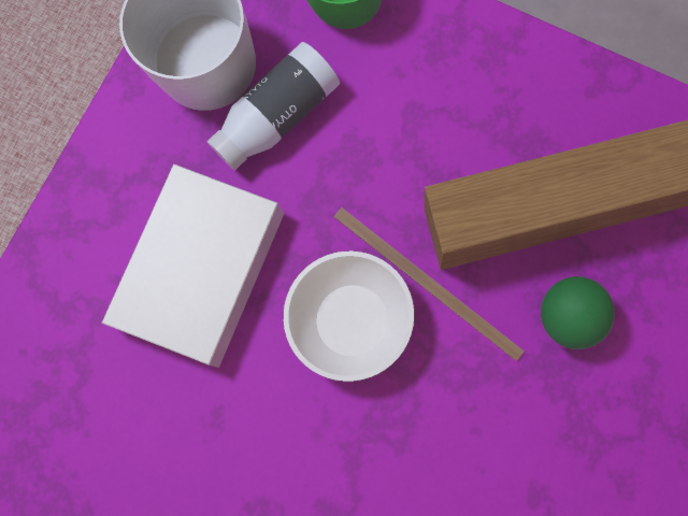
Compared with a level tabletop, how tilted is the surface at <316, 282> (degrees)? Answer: roughly 62°
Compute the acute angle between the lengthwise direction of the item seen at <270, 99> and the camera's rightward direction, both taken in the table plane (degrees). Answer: roughly 44°
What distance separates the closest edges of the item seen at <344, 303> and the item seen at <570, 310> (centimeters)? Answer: roughly 9.4 cm
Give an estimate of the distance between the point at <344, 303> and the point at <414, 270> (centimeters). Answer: roughly 5.9 cm
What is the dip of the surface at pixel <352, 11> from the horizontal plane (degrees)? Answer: roughly 85°
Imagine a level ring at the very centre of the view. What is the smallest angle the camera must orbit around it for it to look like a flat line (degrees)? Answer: roughly 78°
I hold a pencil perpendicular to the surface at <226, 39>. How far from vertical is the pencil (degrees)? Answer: roughly 0°
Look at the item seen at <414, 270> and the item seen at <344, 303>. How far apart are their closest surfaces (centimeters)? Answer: roughly 2.0 cm
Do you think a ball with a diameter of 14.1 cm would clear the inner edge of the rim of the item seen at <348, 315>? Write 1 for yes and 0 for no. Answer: 0
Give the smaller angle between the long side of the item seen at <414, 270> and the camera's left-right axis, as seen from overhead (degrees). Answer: roughly 40°
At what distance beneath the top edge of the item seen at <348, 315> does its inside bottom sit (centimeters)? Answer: roughly 3.3 cm
